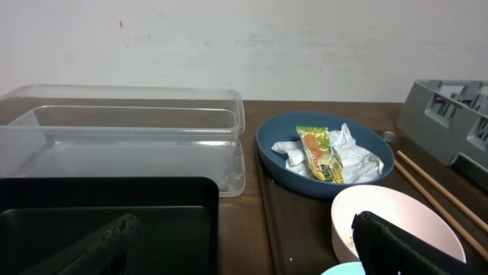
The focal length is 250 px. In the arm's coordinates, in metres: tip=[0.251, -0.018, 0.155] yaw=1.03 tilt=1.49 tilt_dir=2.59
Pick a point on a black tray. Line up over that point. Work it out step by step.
Black tray: at (55, 209)
Where the gripper would land: below the image
Error right in the image ≈ -0.222 m
Error up in the image ≈ 0.148 m
Image right, in the arm's axes = (cos(yaw), sin(yaw)) = (cos(1.03), sin(1.03)) = (0.515, 0.857)
Image up, in the arm's axes = (-sin(yaw), cos(yaw)) = (-0.857, 0.515)
Move = error right · image right + error up · image up = -0.222 · (0.515, 0.857) + 0.148 · (-0.857, 0.515) = (-0.241, -0.114) m
Goal = tip + move = (0.251, -0.018) + (-0.241, -0.114) = (0.010, -0.132) m
Distance to move = √((-0.241)² + (-0.114)²) = 0.267 m
Lined up to begin with (within 0.02 m)? 0.267 ≥ 0.02, so no
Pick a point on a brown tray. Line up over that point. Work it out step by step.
Brown tray: at (299, 221)
Where the gripper would land: below the image
Error right in the image ≈ 0.079 m
Error up in the image ≈ 0.144 m
Image right, in the arm's axes = (cos(yaw), sin(yaw)) = (cos(1.03), sin(1.03)) = (0.515, 0.857)
Image up, in the arm's axes = (-sin(yaw), cos(yaw)) = (-0.857, 0.515)
Move = error right · image right + error up · image up = 0.079 · (0.515, 0.857) + 0.144 · (-0.857, 0.515) = (-0.083, 0.142) m
Goal = tip + move = (0.251, -0.018) + (-0.083, 0.142) = (0.168, 0.124) m
Distance to move = √((-0.083)² + 0.142²) = 0.164 m
Lined up to begin with (within 0.02 m)? 0.164 ≥ 0.02, so no
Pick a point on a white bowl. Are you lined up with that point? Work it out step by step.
White bowl: at (397, 207)
Where the gripper would land: below the image
Error right in the image ≈ 0.185 m
Error up in the image ≈ 0.138 m
Image right, in the arm's axes = (cos(yaw), sin(yaw)) = (cos(1.03), sin(1.03)) = (0.515, 0.857)
Image up, in the arm's axes = (-sin(yaw), cos(yaw)) = (-0.857, 0.515)
Move = error right · image right + error up · image up = 0.185 · (0.515, 0.857) + 0.138 · (-0.857, 0.515) = (-0.023, 0.230) m
Goal = tip + move = (0.251, -0.018) + (-0.023, 0.230) = (0.228, 0.212) m
Distance to move = √((-0.023)² + 0.230²) = 0.231 m
Lined up (within 0.02 m)? 0.231 ≥ 0.02, so no
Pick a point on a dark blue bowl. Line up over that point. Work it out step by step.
Dark blue bowl: at (277, 130)
Where the gripper would land: below the image
Error right in the image ≈ 0.065 m
Error up in the image ≈ 0.319 m
Image right, in the arm's axes = (cos(yaw), sin(yaw)) = (cos(1.03), sin(1.03)) = (0.515, 0.857)
Image up, in the arm's axes = (-sin(yaw), cos(yaw)) = (-0.857, 0.515)
Move = error right · image right + error up · image up = 0.065 · (0.515, 0.857) + 0.319 · (-0.857, 0.515) = (-0.240, 0.220) m
Goal = tip + move = (0.251, -0.018) + (-0.240, 0.220) = (0.011, 0.202) m
Distance to move = √((-0.240)² + 0.220²) = 0.326 m
Lined up to begin with (within 0.02 m)? 0.326 ≥ 0.02, so no
